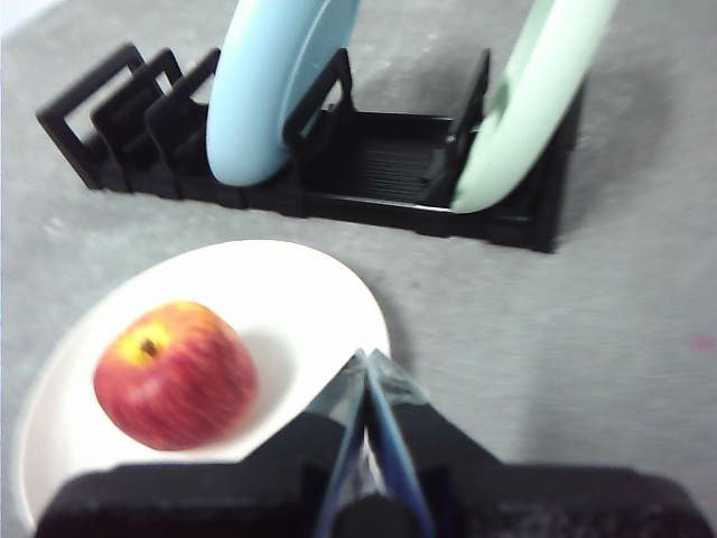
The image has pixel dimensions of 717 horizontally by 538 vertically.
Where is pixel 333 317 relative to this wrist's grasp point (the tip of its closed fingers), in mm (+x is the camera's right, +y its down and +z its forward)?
(-20, 4, 167)

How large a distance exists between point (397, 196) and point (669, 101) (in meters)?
0.23

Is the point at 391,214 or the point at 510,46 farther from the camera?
the point at 510,46

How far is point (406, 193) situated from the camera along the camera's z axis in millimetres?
373

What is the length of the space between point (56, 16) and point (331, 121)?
2.113 feet

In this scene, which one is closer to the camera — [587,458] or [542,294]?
[587,458]

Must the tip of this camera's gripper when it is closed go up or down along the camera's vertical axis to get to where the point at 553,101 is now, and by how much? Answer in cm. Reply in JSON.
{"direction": "up", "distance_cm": 9.8}

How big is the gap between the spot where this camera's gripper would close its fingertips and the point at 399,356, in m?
0.16

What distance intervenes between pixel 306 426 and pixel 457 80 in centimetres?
44.0

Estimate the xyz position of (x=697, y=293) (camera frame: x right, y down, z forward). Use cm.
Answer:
(18.3, 1.4, 28.2)

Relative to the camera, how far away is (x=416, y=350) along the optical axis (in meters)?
0.29

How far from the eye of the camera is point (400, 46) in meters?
0.53

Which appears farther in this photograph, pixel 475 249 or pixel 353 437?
pixel 475 249

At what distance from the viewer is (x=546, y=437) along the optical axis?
0.810 ft

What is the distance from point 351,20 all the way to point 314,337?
0.24m

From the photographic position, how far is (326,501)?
0.07 meters

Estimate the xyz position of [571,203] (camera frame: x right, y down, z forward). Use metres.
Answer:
(0.138, -0.043, 0.342)

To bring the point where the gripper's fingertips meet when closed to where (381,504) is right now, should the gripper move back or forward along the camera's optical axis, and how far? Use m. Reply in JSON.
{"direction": "back", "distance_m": 0.064}

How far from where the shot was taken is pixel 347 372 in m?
0.12

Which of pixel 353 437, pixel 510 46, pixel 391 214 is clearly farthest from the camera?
pixel 510 46

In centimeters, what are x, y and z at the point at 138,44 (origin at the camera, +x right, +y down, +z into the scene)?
(-29.2, -28.6, 64.8)

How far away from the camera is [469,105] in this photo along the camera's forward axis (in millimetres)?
328

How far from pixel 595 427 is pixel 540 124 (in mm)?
147

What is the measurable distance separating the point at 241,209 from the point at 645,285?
11.29 inches

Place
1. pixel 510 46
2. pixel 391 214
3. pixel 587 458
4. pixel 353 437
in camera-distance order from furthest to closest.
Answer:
pixel 510 46, pixel 391 214, pixel 587 458, pixel 353 437

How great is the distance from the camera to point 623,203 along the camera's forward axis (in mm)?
333

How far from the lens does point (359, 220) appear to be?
0.37 meters
